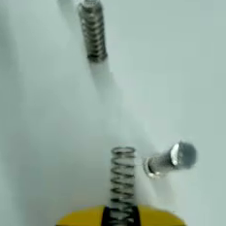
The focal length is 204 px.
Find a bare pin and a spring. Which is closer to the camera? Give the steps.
Bare pin: at (172, 158), depth ≈ 7.7 cm
Spring: at (120, 185), depth ≈ 12.4 cm
Compare the depths: 7.7 < 12.4
Closer to the camera: bare pin
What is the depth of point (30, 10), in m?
0.176
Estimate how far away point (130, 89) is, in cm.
14.8
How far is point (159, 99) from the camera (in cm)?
14.6
